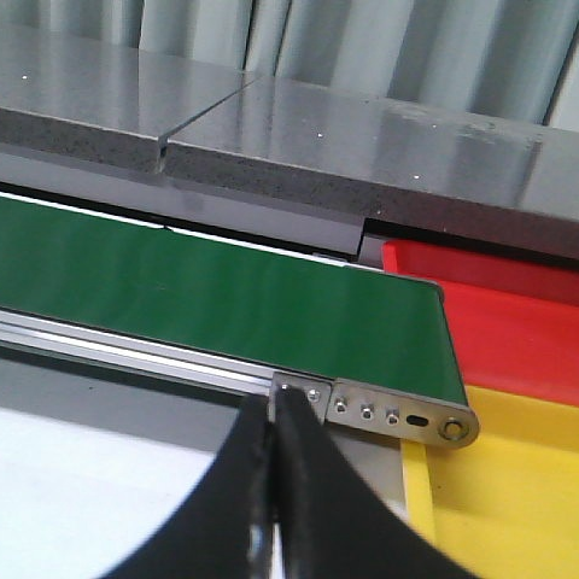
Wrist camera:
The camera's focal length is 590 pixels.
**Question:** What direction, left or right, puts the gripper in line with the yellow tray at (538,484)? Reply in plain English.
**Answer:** For alignment with the yellow tray at (538,484), the direction of travel is right.

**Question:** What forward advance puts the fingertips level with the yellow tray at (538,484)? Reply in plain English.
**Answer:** Counting only the direction the gripper points, the yellow tray at (538,484) is ahead of the jaw tips by 208 mm.

